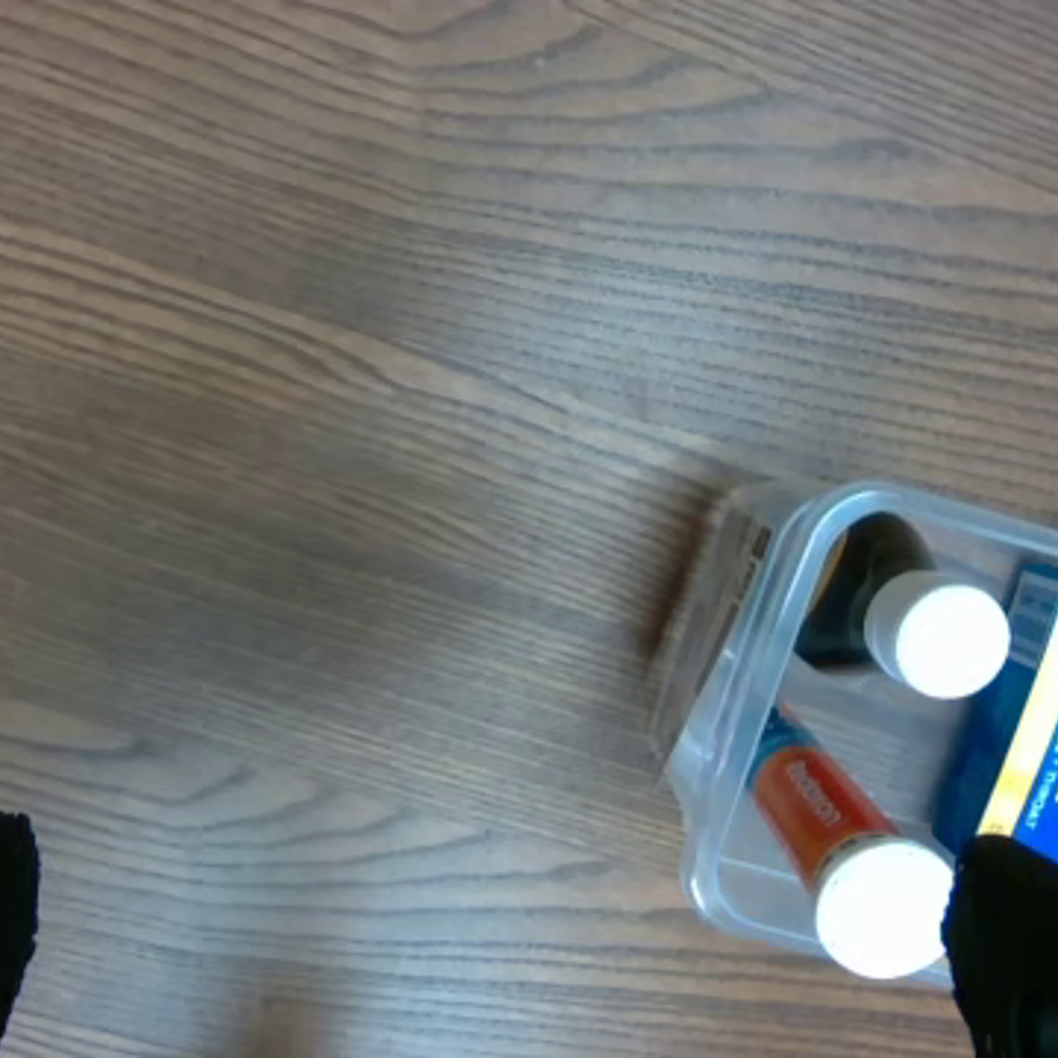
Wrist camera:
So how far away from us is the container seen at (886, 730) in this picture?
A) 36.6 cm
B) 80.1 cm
A
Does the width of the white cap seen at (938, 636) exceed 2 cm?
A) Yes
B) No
A
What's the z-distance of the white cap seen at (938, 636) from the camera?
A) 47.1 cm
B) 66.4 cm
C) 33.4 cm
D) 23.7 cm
D
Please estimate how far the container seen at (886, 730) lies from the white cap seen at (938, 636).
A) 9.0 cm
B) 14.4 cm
B
